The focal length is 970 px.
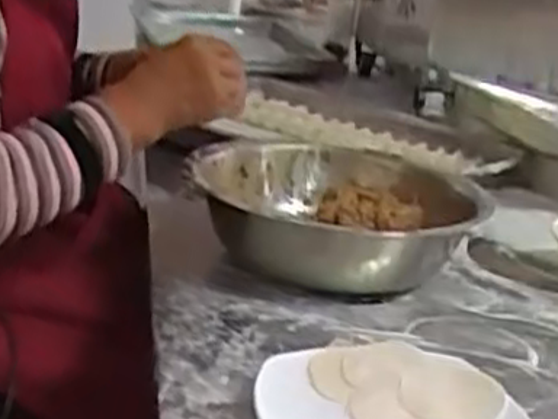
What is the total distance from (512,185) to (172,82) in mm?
549

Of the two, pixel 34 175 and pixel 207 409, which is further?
pixel 34 175

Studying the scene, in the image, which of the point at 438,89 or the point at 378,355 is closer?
the point at 378,355

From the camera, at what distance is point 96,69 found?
41.52 inches

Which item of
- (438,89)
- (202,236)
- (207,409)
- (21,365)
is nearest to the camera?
(207,409)

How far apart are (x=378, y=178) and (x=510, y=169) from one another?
28.6cm

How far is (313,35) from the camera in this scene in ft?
7.360

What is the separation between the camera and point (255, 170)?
3.135 feet

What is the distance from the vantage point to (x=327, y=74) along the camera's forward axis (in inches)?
66.94

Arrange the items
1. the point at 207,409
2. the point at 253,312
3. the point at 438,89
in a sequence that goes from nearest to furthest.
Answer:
the point at 207,409 → the point at 253,312 → the point at 438,89

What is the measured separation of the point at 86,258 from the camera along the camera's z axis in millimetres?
849

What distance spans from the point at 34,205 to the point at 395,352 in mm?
302

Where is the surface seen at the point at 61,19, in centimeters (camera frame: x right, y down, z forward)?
(-21.0, -18.3, 93.8)

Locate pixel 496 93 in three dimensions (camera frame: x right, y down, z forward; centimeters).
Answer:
(30.3, -16.1, 135.1)

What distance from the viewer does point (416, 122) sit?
1370mm

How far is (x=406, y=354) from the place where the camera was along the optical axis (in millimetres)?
730

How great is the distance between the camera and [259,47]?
1.733m

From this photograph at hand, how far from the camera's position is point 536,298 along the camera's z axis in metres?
0.907

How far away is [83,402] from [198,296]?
0.555 feet

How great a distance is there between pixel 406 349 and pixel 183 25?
4.036 ft

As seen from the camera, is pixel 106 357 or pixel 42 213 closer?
pixel 42 213

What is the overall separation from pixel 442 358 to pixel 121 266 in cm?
29.1

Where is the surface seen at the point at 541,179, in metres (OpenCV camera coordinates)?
(0.327, -0.037, 1.210)
